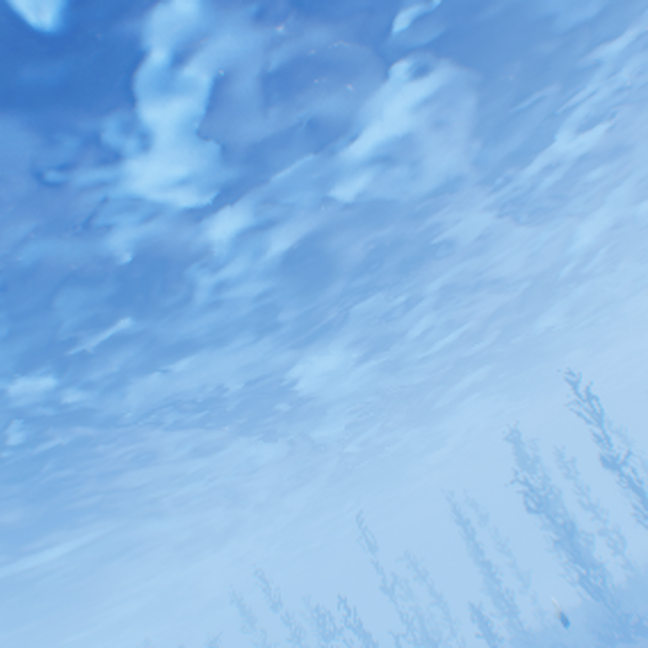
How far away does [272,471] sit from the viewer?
36518 mm

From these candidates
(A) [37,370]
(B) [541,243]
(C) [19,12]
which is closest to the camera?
(C) [19,12]

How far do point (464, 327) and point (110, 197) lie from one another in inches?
787

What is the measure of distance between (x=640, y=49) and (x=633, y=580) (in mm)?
21252

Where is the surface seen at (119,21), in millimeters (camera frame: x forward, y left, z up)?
(10563, 2868, 4228)

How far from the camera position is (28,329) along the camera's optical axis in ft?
52.3

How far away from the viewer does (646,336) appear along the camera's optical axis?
54.7 meters

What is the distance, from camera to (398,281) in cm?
2325

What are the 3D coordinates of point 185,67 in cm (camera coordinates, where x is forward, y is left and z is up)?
(1182, 218, 403)

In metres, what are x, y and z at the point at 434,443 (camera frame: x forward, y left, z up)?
(51.59, -7.92, -8.64)

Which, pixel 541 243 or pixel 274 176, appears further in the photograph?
pixel 541 243

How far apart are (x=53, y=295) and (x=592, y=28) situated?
42.4ft

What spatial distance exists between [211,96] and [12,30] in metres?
3.48

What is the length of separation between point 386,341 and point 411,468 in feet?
102

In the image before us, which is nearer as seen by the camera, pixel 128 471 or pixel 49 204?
pixel 49 204

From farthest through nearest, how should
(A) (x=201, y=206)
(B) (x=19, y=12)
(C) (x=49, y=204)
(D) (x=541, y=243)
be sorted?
1. (D) (x=541, y=243)
2. (A) (x=201, y=206)
3. (C) (x=49, y=204)
4. (B) (x=19, y=12)

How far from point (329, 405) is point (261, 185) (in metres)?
17.2

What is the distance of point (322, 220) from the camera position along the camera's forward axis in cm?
1781

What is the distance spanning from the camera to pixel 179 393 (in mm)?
22694

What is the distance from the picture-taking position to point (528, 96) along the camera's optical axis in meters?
17.4

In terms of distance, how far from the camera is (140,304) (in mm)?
17194

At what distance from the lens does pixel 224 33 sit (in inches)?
457

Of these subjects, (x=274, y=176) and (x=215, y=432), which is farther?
(x=215, y=432)
